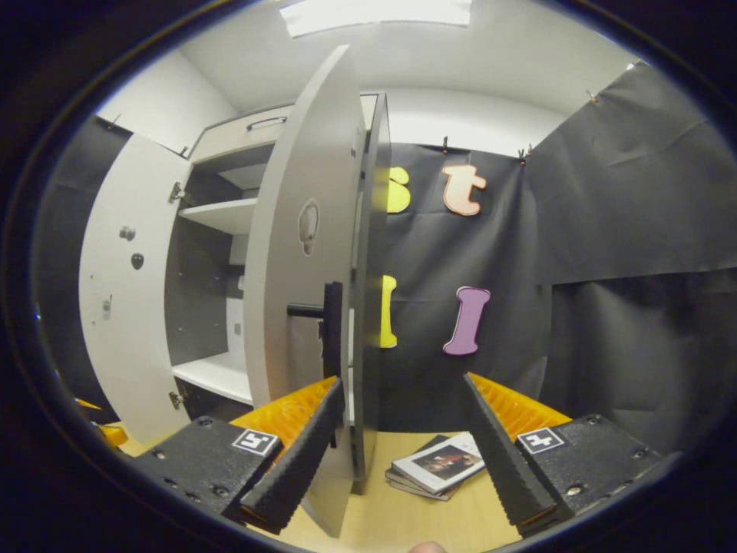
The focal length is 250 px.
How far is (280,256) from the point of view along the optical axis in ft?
0.502

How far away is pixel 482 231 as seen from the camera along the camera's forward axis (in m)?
0.891

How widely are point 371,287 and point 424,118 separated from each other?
1.157m

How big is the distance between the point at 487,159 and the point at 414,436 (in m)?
1.405

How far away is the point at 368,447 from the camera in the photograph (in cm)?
42.2

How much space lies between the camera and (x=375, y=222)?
438mm

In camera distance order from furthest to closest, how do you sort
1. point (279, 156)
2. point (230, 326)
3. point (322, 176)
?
1. point (230, 326)
2. point (322, 176)
3. point (279, 156)

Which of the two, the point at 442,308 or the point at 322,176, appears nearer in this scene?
the point at 322,176

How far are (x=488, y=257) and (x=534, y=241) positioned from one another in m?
0.232

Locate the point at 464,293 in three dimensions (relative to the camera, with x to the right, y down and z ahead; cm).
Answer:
(36.3, 7.1, 87.9)

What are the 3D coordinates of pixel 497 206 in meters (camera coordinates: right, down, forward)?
(0.535, -0.339, 0.890)

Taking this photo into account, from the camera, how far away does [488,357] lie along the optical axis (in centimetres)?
84.2

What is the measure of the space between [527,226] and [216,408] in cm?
144.9

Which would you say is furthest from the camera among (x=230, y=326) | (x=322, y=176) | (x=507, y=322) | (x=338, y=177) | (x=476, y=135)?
(x=476, y=135)

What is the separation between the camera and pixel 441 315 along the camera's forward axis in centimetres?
88.7

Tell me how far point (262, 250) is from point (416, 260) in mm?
827

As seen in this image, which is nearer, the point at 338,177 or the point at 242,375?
the point at 338,177

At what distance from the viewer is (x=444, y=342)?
2.877 ft

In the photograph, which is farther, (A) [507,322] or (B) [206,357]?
(A) [507,322]

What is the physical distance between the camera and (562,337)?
2.100 ft

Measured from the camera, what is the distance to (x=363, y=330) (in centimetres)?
37.1

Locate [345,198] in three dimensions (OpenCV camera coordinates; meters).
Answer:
(-0.032, -0.116, 0.307)

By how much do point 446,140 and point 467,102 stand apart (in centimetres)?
55.5
